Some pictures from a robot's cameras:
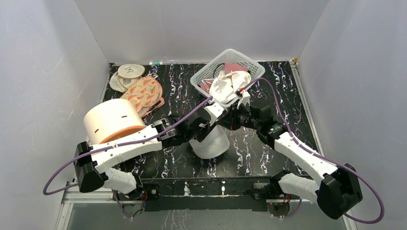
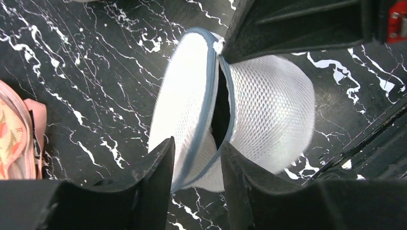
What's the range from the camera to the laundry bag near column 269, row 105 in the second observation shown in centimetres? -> 17.0
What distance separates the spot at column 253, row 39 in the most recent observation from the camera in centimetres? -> 12.4
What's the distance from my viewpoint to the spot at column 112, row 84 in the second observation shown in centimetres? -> 35.7
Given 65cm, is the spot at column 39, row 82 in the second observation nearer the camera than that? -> Yes.
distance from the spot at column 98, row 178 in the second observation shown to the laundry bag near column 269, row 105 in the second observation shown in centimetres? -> 33.3
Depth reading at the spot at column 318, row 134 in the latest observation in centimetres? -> 30.0
